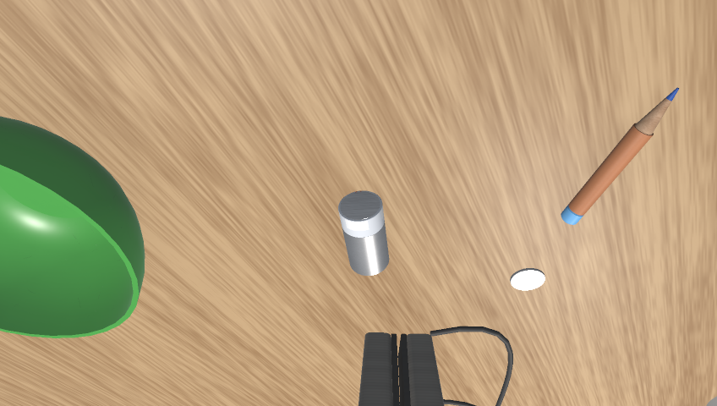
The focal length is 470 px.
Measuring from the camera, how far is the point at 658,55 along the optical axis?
0.217 m

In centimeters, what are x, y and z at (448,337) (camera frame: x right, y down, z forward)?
(7.5, 11.1, 39.2)

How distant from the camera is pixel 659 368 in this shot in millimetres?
411

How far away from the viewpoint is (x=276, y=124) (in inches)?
10.01

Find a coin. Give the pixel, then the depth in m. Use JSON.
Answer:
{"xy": [528, 279], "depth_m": 0.332}

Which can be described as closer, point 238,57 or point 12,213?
point 238,57

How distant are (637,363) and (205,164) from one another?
1.274 feet

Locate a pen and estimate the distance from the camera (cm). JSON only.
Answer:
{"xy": [615, 162], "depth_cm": 24.9}

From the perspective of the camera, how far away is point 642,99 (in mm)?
233

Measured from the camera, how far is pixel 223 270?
345 millimetres

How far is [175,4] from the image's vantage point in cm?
21.2

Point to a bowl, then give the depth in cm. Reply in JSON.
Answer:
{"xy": [57, 244], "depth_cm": 31.4}

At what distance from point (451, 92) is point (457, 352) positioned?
0.255 m

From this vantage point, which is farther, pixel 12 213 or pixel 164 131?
pixel 12 213

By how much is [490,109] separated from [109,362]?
42.3 cm

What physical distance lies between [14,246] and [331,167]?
21.6cm

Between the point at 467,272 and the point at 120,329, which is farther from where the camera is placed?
the point at 120,329

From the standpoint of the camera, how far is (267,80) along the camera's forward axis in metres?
0.236

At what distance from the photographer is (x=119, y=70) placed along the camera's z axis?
0.776 feet

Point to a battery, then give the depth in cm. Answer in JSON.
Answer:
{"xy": [364, 232], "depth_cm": 27.1}

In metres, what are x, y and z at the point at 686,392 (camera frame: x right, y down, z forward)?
(0.303, 0.175, 0.438)
